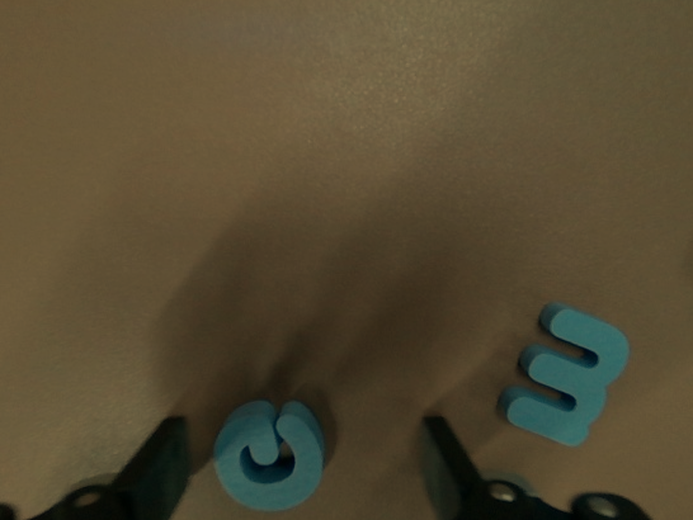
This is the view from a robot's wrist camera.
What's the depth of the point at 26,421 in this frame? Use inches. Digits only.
5.7
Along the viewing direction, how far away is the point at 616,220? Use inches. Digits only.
5.3
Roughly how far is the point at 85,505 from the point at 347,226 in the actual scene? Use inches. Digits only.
3.5
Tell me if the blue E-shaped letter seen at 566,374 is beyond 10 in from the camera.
nope
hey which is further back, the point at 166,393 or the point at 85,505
point at 166,393
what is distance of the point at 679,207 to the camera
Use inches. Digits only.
5.3
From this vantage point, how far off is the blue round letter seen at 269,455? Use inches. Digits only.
5.4
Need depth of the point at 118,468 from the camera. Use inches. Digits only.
5.8
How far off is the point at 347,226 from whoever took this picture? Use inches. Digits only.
5.3
